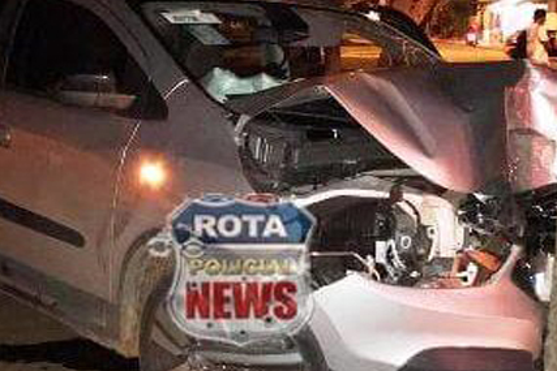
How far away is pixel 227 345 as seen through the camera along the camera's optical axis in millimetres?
3944

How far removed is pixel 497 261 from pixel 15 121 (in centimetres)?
238

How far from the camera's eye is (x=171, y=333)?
167 inches

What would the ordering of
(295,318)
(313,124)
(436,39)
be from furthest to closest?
(436,39)
(313,124)
(295,318)

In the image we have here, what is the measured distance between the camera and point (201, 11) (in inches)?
196

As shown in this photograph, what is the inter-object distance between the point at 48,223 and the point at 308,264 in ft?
4.90

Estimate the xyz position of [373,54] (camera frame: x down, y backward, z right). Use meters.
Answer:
(-0.83, -6.88, 0.60)

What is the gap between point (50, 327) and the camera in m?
5.86

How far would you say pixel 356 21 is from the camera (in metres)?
5.73

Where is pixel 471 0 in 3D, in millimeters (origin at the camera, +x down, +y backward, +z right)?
(-12415, -73146, 12937)

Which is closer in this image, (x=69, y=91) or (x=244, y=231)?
(x=244, y=231)

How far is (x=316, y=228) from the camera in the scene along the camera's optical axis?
12.7 ft

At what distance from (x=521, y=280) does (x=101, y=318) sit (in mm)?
1763

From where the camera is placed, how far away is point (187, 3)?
4976mm

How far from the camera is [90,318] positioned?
15.3ft

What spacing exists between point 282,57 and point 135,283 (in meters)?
1.88

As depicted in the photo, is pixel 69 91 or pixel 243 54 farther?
pixel 243 54

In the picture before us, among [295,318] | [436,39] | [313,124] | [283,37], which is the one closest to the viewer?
[295,318]

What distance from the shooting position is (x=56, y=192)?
4731 mm

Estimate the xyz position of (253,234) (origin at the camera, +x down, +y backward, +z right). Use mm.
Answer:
(177, -3868, -89)

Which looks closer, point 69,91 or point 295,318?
point 295,318

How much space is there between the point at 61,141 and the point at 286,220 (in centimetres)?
136

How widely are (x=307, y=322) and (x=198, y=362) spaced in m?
0.54
